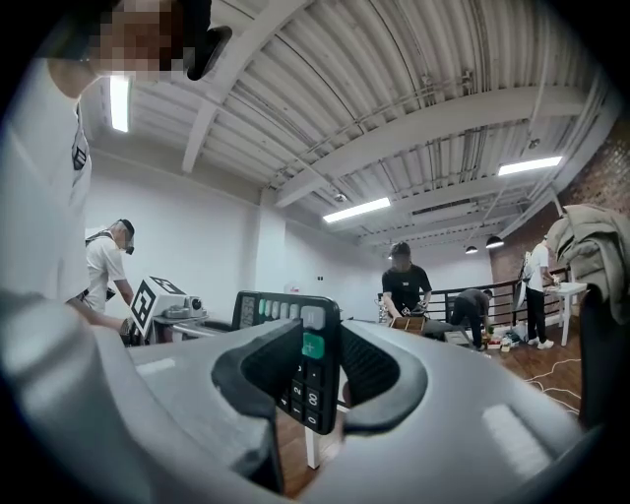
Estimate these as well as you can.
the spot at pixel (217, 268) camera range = 2014 mm
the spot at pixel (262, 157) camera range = 1962 mm
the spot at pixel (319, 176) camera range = 1943 mm
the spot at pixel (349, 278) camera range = 4641 mm
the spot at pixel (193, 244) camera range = 1799 mm
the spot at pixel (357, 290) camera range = 4877 mm
